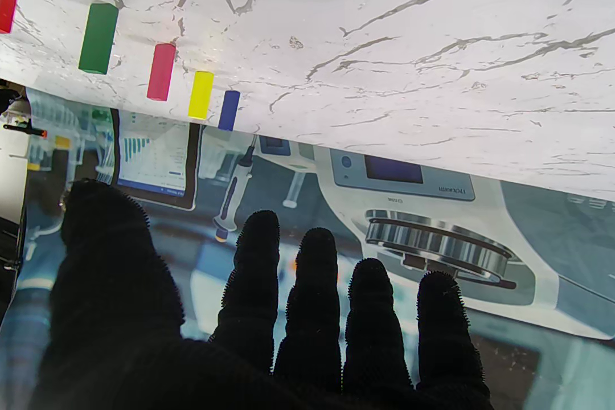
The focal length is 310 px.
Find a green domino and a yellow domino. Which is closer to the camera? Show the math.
Green domino: at (96, 39), depth ≈ 19.8 cm
Yellow domino: at (203, 76), depth ≈ 29.2 cm
Comparison: 19.8 < 29.2
Closer to the camera: green domino
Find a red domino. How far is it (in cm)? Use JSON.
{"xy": [164, 52], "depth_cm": 24.6}
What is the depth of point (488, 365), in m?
0.619
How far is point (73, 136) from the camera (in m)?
1.015
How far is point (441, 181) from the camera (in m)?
0.679
